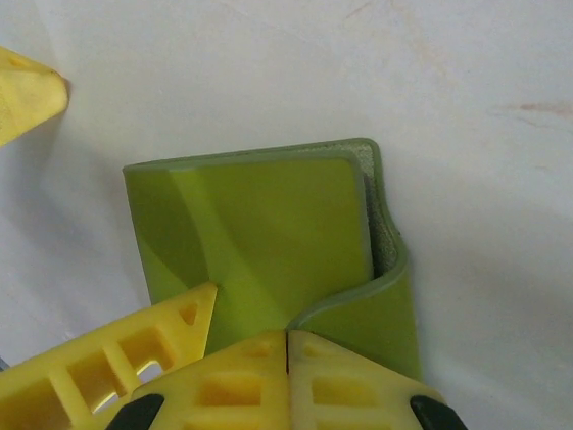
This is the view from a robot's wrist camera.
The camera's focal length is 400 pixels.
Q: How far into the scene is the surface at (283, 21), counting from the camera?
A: Maybe 9.8 cm.
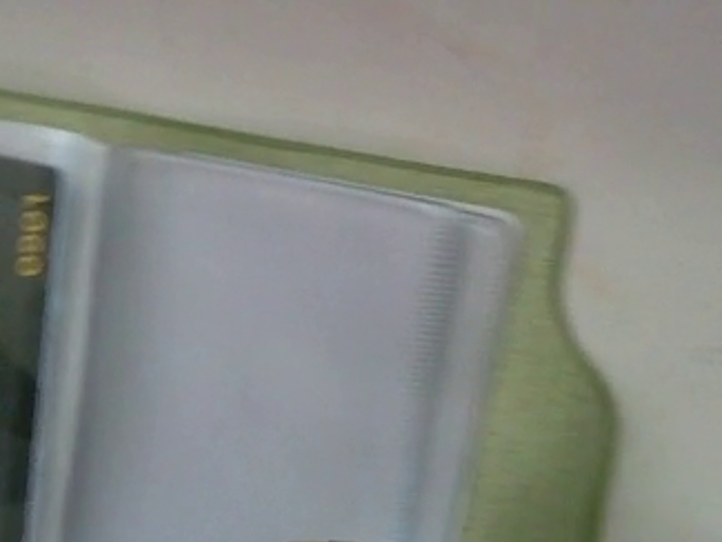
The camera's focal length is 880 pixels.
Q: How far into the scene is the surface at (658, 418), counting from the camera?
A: Maybe 14.0 cm.
